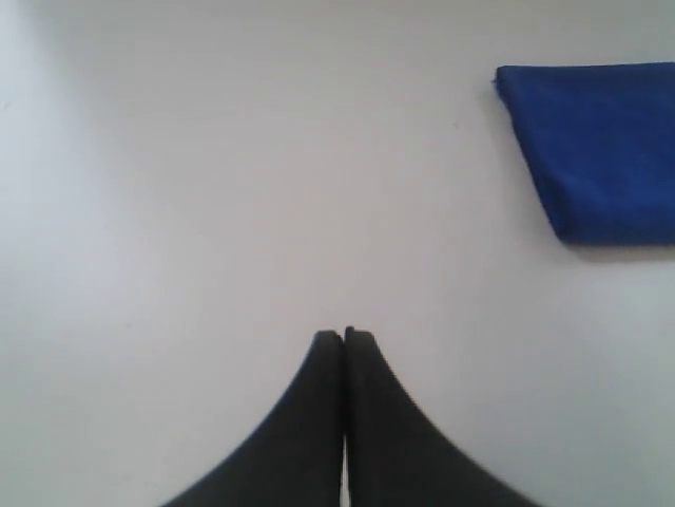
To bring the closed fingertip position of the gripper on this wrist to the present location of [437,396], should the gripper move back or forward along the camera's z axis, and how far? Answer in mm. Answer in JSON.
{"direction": "forward", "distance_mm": 156}

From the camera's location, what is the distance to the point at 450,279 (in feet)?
1.060

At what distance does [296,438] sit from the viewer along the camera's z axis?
74 mm

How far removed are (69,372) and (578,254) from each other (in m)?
0.310

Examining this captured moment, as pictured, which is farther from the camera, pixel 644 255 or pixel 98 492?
pixel 644 255

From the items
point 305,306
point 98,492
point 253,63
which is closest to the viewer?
point 98,492

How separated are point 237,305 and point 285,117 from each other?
17.9 cm

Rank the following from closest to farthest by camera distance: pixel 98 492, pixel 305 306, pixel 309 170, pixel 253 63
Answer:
pixel 98 492, pixel 305 306, pixel 309 170, pixel 253 63

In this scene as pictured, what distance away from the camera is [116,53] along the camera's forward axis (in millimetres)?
481

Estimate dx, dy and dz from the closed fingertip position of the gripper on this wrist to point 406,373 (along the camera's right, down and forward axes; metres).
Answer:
(0.037, 0.046, 0.164)

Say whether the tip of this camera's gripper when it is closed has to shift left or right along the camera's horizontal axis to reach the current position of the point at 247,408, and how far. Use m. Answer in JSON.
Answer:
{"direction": "left", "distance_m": 0.047}

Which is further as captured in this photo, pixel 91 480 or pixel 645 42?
pixel 645 42

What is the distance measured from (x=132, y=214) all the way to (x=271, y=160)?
106 millimetres

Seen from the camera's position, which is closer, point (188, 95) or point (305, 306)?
point (305, 306)

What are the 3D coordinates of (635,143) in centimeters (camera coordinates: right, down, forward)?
(21.3, -6.2, 37.3)

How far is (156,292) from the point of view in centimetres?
31.6

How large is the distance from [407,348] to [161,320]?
0.143 metres

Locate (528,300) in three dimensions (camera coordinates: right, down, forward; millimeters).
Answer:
(116, 42, 314)

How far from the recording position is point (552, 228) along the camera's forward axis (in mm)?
349

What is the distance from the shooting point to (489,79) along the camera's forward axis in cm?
45.4

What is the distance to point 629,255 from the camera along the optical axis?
33.5 centimetres

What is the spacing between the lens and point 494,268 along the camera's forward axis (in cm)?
32.8

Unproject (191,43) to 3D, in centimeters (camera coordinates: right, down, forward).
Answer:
(-13.6, -17.5, 49.3)

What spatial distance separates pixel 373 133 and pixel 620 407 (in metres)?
0.248

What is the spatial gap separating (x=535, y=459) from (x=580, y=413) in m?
0.037

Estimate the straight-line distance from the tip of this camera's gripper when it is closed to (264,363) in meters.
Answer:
0.177

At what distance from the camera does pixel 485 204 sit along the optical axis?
36.3 cm
